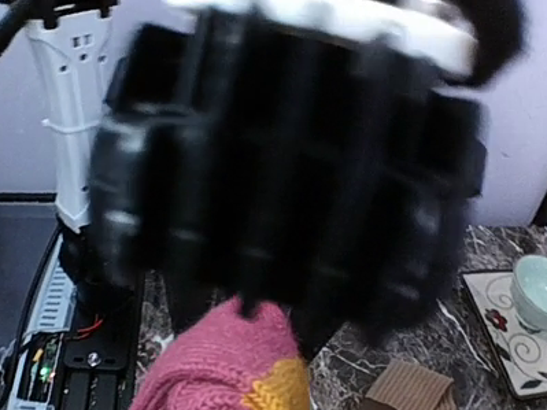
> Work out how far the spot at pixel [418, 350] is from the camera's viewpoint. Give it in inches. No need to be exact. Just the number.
21
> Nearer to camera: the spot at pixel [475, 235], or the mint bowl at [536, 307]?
mint bowl at [536, 307]
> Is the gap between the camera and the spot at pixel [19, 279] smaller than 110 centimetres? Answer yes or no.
Yes.
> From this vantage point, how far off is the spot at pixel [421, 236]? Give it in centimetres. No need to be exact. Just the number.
4
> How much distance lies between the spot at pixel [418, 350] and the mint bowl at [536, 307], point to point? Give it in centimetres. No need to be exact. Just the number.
16
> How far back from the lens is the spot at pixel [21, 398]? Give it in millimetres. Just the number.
402
